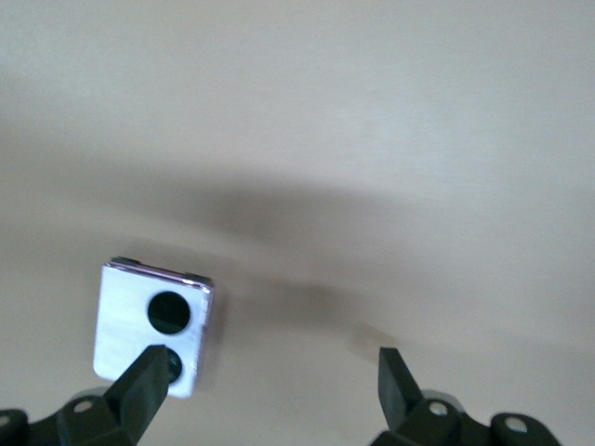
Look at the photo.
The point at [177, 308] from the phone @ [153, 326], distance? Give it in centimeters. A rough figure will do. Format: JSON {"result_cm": 2}
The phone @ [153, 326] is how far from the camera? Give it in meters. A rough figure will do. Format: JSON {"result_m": 0.24}
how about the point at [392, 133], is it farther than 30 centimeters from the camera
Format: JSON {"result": false}
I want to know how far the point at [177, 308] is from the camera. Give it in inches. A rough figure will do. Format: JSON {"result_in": 9}
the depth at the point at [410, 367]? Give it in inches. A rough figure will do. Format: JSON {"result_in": 10}
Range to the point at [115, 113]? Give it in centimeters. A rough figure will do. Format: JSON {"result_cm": 24}
